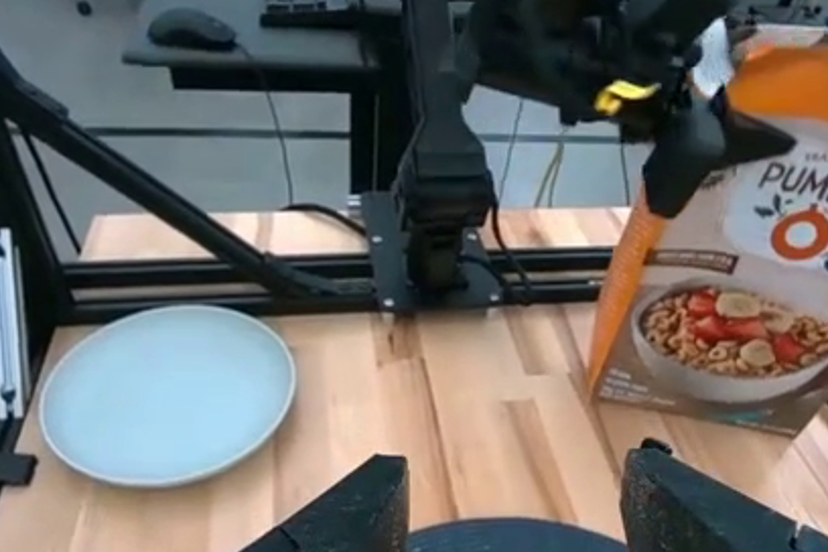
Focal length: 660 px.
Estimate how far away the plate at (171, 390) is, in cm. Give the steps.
True size ≈ 19.7 cm
Opposite edges: (41, 396), (293, 396)
Size in the image = 293 − 41 = 252 px
Distance = focal length × true size ÷ size in the image = 660 × 19.7 ÷ 252 = 51.6 cm
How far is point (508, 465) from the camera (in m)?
0.55
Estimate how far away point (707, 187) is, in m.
0.44
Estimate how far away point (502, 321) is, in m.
0.67
